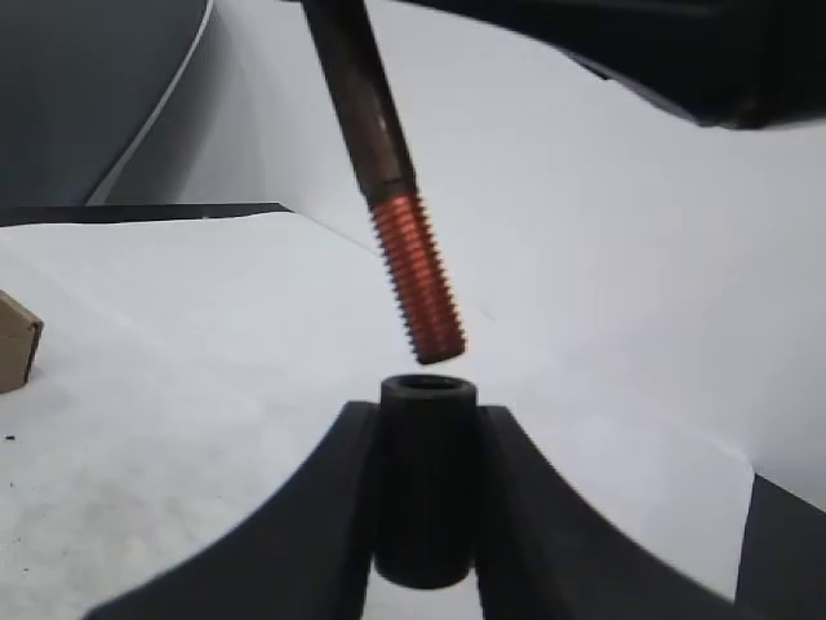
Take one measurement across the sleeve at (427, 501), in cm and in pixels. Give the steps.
Actual size ~ 3.7 cm
Endpoints: (427, 375), (427, 589)
Size in the image = 589 - 375 = 214 px
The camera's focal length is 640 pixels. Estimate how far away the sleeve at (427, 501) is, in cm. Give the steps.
Distance = focal length * actual size / size in the image = 640 * 3.7 / 214 = 11.1 cm
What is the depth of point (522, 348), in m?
0.652
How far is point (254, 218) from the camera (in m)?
0.745
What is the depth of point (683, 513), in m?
0.464
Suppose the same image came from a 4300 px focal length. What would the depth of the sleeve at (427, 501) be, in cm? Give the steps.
Distance = focal length * actual size / size in the image = 4300 * 3.7 / 214 = 74.3 cm
